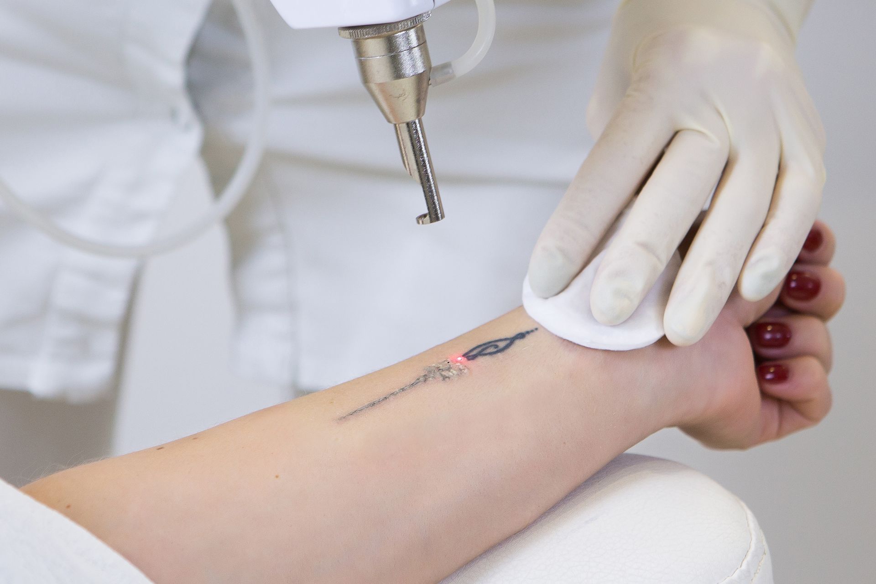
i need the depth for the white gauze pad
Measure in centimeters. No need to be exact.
40
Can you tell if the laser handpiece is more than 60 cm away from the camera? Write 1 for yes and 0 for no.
0
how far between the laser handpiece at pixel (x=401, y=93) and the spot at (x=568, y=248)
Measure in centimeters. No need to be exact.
10
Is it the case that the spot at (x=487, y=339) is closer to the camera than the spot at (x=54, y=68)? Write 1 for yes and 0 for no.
1
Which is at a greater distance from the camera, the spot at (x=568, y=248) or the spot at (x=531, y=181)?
spot at (x=531, y=181)
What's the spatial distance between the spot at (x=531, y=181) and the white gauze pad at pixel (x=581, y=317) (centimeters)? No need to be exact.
20
